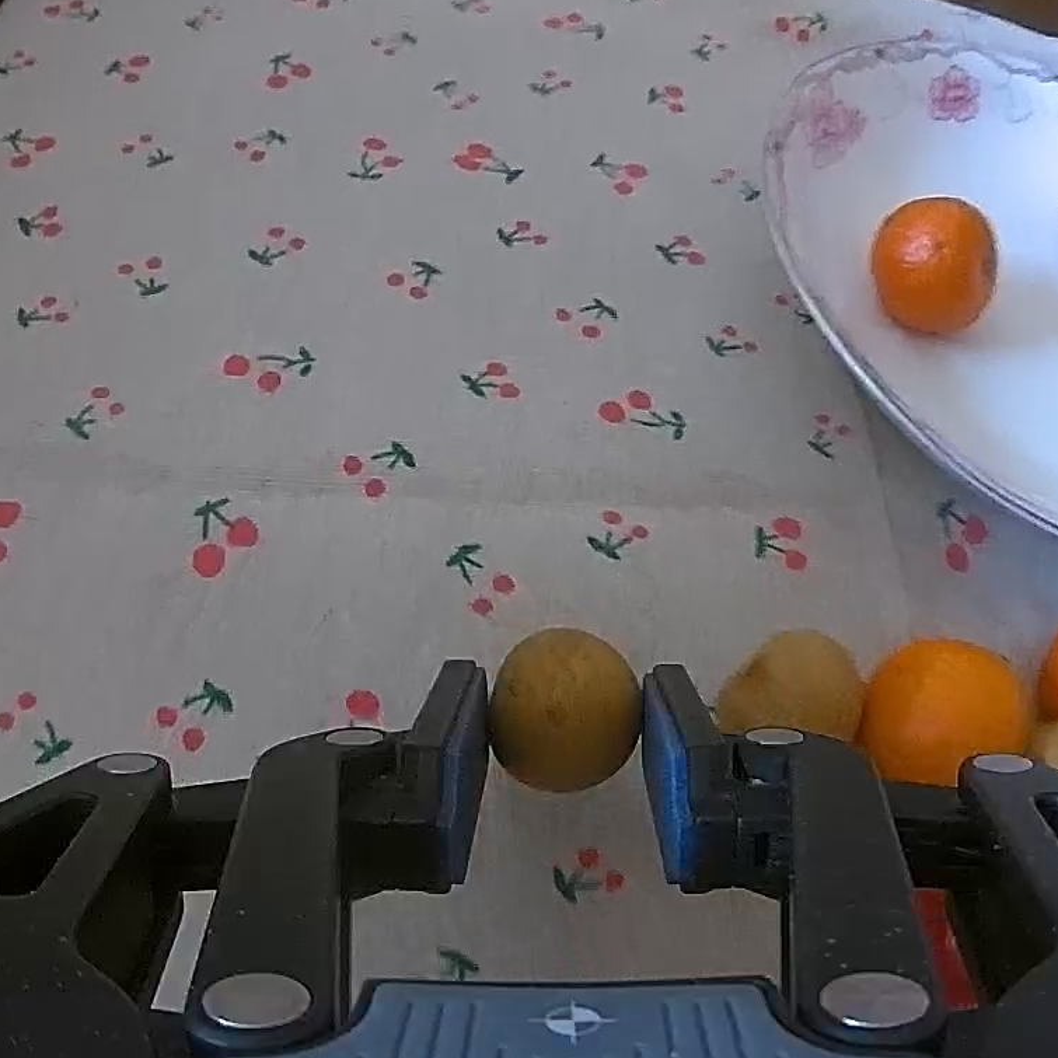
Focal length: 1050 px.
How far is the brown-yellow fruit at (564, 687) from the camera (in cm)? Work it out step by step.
Actual size ≈ 2.3 cm
Edges: (564, 628), (564, 791)
Apparent size = 791 - 628 = 163 px
Depth = focal length × actual size / apparent size = 1050 × 2.3 / 163 = 14.8 cm
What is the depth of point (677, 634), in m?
0.205
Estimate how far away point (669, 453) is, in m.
0.229
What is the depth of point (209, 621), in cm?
18.7
